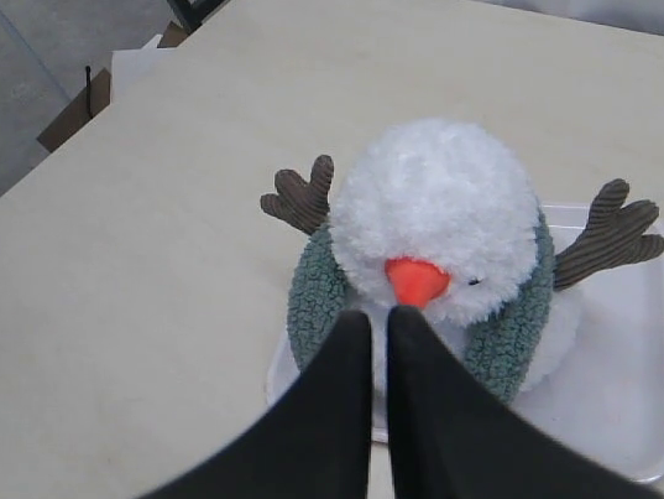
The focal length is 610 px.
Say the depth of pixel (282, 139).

Pixel (282, 139) has a depth from the camera of 60.1 centimeters.

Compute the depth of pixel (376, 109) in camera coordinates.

The photo places pixel (376, 109) at a depth of 58.8 centimeters.

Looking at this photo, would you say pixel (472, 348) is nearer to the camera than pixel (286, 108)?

Yes.

